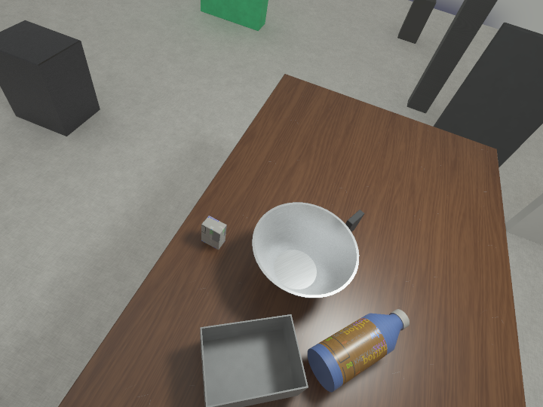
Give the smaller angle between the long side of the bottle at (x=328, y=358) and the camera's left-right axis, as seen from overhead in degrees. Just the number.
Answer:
30
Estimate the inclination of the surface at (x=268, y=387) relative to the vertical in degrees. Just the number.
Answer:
90
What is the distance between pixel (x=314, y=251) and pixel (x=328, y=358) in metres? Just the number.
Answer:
0.193
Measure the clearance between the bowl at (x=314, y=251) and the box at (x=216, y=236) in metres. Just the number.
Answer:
0.061
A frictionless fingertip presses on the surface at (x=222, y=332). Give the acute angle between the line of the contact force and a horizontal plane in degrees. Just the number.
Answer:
0
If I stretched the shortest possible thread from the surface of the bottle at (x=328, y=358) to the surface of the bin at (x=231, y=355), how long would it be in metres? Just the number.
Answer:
0.022
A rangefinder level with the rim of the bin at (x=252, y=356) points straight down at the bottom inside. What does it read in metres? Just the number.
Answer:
0.061
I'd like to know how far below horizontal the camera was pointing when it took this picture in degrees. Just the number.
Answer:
51
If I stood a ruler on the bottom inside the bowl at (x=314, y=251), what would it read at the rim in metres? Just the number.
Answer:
0.080
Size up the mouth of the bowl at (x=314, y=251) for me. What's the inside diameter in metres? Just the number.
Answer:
0.163
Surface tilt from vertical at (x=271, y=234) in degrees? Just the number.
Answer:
28
